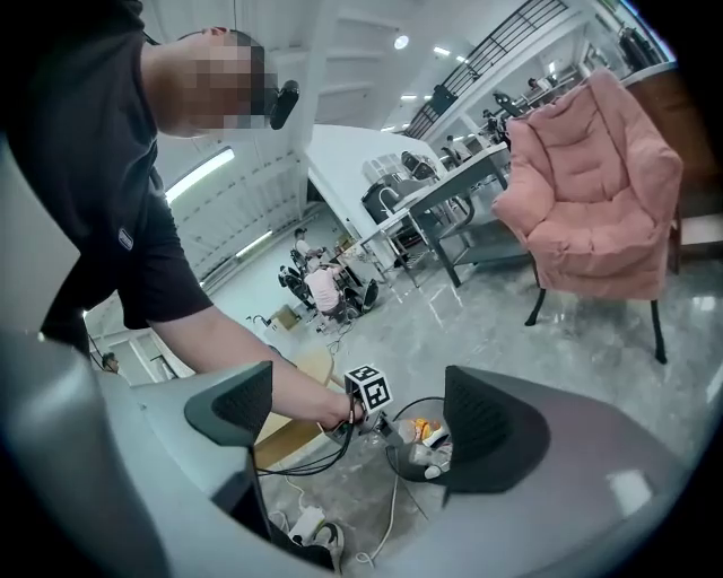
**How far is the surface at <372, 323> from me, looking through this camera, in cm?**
175.3 cm

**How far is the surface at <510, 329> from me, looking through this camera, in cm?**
65.7 cm

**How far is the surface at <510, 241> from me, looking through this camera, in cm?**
95.7 cm

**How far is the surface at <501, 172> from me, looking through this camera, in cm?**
56.1 cm

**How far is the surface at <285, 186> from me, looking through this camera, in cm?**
339.6 cm

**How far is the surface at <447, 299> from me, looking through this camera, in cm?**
123.9 cm

